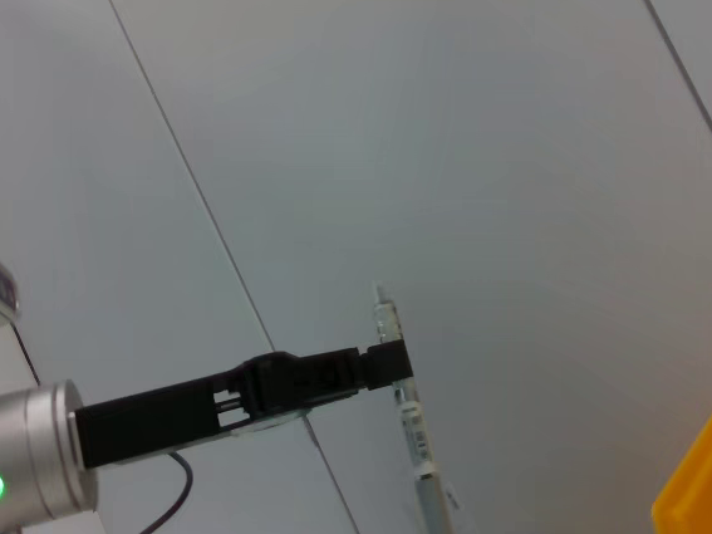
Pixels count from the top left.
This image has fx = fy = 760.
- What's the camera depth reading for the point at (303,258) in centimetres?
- 62.3 cm
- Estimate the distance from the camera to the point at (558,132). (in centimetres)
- 47.3 cm
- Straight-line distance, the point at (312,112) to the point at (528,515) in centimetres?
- 34.0 cm
